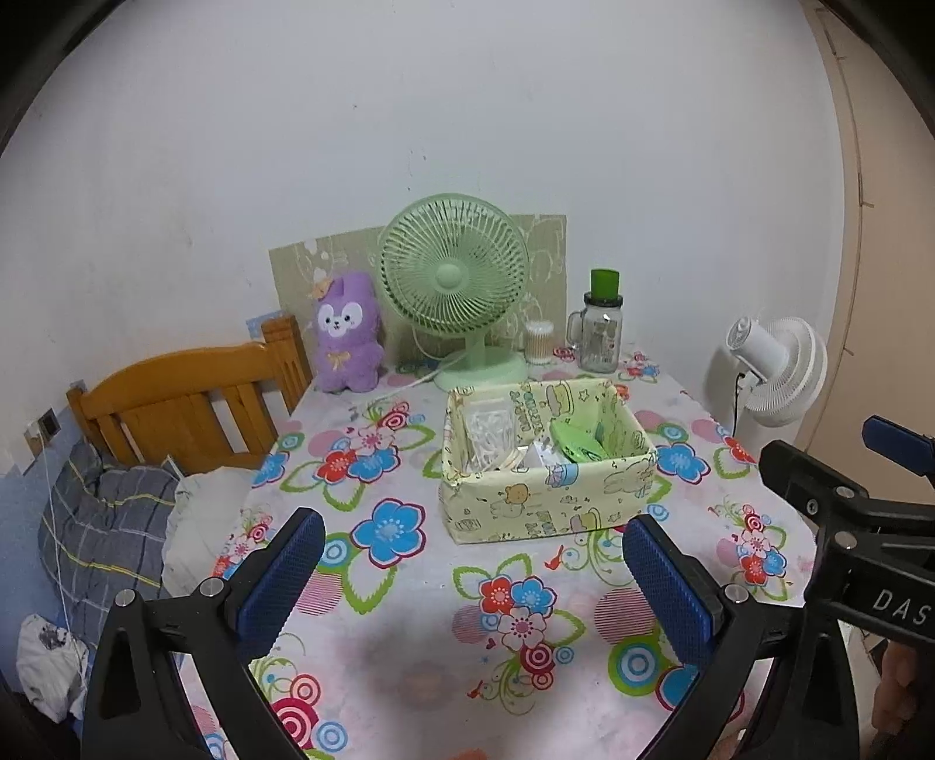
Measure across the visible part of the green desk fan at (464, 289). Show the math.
Physical span ≈ 19.9 cm
Edges: (388, 298), (525, 283)
Span in pixels = √((525 − 388)² + (298 − 283)²) = 138 px
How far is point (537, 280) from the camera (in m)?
0.69
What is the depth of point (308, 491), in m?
0.43
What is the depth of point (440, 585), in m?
0.31
